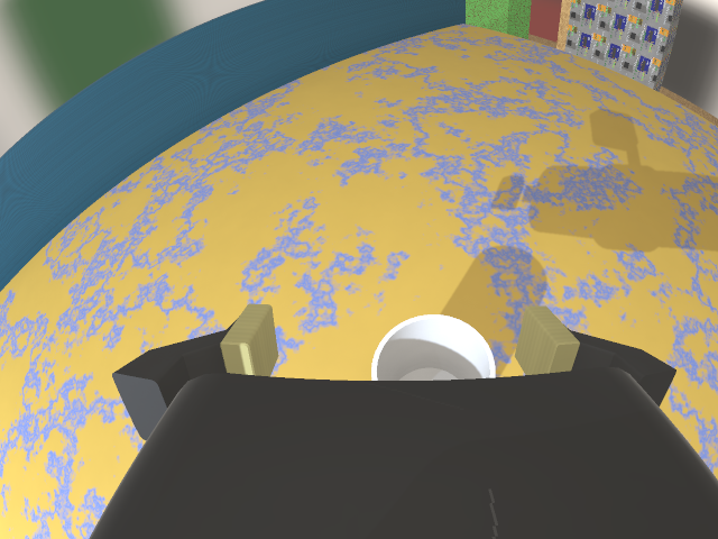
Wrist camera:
more distant of the surface at (162, 245) / the mug @ (432, 352) ... the surface at (162, 245)
the surface at (661, 301) camera depth ... 257 mm
est. distance the mug @ (432, 352) to the surface at (162, 245) ... 369 mm
depth order the surface at (702, 394) vs the surface at (346, 78) - farther ... the surface at (346, 78)
distance camera to the surface at (499, 270) ... 312 mm
